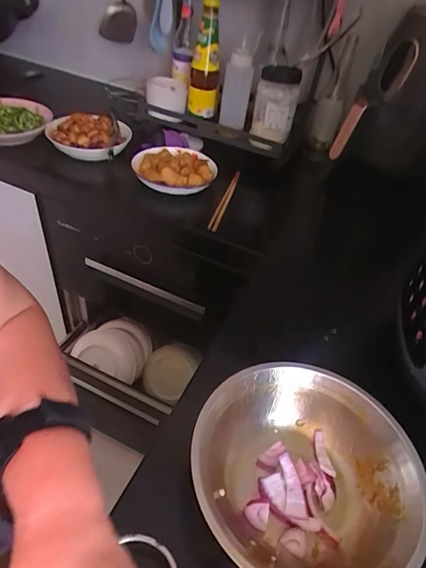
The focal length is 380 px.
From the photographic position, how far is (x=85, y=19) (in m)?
1.196

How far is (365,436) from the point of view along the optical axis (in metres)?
0.381

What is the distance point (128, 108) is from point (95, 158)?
0.364 metres

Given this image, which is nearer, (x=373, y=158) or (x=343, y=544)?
(x=343, y=544)

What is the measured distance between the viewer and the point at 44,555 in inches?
7.51

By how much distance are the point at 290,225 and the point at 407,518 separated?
0.875 meters

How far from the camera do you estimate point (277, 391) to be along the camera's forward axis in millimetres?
408

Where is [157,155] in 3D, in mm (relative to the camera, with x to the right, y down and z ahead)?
(-129, -298, 901)

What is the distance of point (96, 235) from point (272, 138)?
1.590 feet

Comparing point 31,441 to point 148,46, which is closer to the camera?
point 31,441

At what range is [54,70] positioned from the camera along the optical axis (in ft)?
4.226

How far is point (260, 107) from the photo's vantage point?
3.078 ft

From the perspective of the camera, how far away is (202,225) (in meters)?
0.777

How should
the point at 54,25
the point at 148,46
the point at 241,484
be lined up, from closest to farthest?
the point at 241,484
the point at 148,46
the point at 54,25

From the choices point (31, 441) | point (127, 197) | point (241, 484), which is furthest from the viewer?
point (127, 197)

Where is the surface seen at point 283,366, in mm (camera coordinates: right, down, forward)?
(75, 88, 401)

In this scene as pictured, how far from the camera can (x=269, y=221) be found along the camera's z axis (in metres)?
1.132

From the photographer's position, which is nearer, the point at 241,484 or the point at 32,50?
the point at 241,484

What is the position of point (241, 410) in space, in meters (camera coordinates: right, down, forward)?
(0.030, 0.134, 0.392)

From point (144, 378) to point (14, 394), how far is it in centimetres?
100.4

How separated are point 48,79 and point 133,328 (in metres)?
0.867

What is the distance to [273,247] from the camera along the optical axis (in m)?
1.207

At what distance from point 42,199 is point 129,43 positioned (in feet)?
1.787
